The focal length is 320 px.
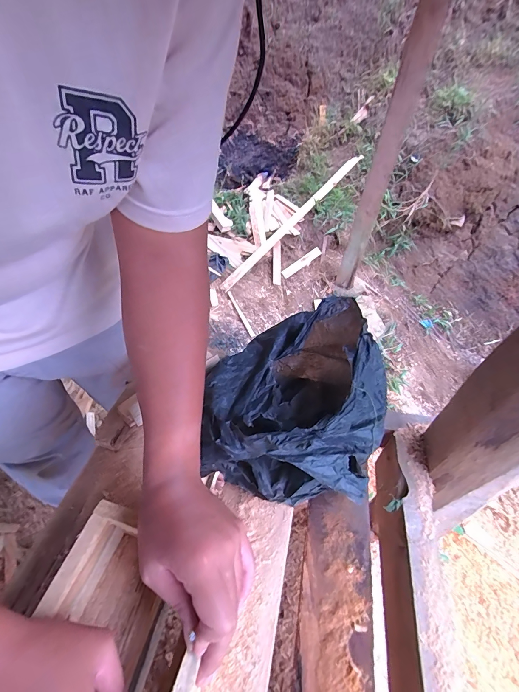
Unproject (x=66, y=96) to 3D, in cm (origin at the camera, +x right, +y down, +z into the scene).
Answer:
(-11.7, -15.1, 19.4)

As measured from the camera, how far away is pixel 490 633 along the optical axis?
1.003 metres

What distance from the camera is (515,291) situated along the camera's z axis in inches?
79.55

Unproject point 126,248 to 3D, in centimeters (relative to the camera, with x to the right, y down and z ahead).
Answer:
(-13.2, -9.7, 31.8)

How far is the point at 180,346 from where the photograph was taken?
330mm

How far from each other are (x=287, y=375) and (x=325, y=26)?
8.295ft

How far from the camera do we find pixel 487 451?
368 mm

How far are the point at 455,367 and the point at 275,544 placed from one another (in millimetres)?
1827

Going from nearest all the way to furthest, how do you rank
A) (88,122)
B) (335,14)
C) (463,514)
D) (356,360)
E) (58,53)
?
(58,53), (88,122), (356,360), (463,514), (335,14)

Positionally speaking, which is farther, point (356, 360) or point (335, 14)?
point (335, 14)

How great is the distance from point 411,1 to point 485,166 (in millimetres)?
1004

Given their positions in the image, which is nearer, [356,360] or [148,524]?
[148,524]

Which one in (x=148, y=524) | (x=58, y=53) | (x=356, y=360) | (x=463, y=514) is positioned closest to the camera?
(x=58, y=53)

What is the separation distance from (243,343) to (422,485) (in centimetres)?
119.4

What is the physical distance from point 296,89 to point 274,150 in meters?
0.392

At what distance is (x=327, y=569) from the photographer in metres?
0.362

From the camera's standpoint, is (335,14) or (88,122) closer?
(88,122)

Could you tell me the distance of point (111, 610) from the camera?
32.8 centimetres

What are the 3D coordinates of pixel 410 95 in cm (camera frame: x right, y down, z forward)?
(53.2, -88.5, 113.1)

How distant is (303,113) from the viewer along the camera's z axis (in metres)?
2.123

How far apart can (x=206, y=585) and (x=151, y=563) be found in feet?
0.187

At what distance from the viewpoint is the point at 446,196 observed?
1831mm

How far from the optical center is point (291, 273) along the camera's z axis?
1840 millimetres
